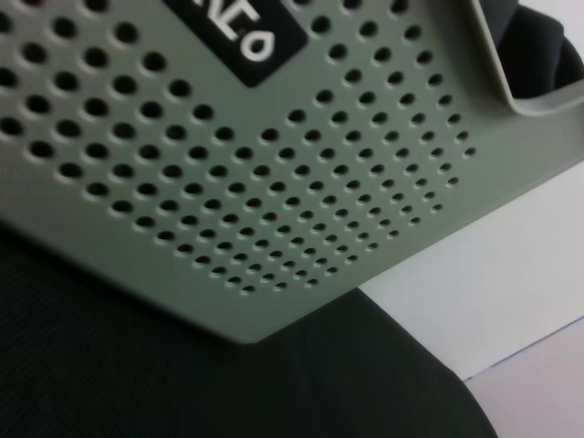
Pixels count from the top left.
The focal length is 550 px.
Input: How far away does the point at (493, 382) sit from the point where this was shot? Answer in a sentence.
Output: That's 855 millimeters.
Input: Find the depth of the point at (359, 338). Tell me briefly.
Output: About 467 millimeters.
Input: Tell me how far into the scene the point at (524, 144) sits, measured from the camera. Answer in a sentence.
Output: I'd estimate 204 millimeters.
